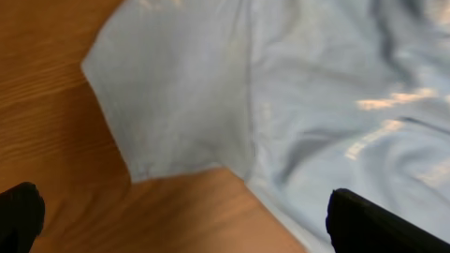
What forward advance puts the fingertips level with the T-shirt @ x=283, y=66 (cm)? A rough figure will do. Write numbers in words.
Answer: seventeen centimetres
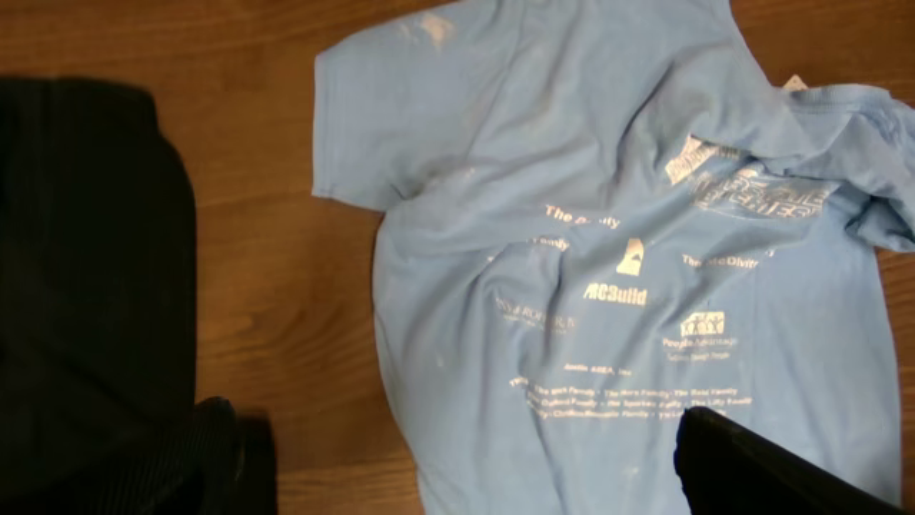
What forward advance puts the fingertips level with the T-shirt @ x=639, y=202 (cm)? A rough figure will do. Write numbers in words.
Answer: twenty-nine centimetres
